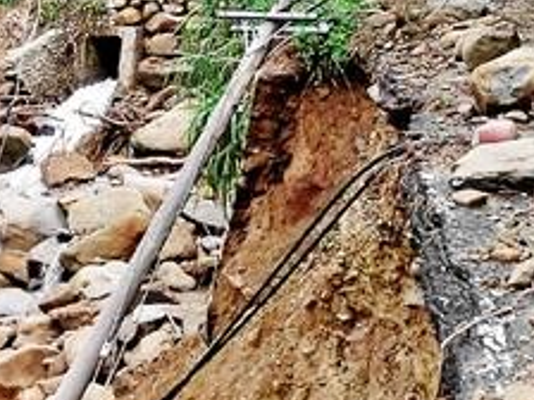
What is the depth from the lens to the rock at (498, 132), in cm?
365.6
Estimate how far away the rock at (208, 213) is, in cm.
677.1
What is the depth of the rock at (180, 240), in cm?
671.7
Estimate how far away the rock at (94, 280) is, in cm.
663.3
